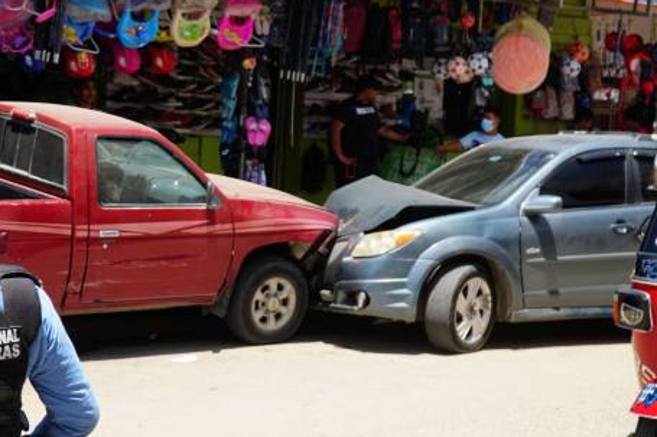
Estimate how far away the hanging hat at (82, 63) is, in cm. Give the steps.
Opposite edges: (64, 63), (97, 63)
Actual span ≈ 30.7 cm
Apparent span = 97 − 64 = 33 px
Focal length ≈ 1290 px
Depth = focal length × actual span ÷ apparent span = 1290 × 30.7 ÷ 33 = 1200.1 cm
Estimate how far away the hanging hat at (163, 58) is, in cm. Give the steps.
Opposite edges: (163, 45), (163, 74)
Actual span ≈ 29.6 cm
Apparent span = 74 − 45 = 29 px
Depth = focal length × actual span ÷ apparent span = 1290 × 29.6 ÷ 29 = 1316.7 cm
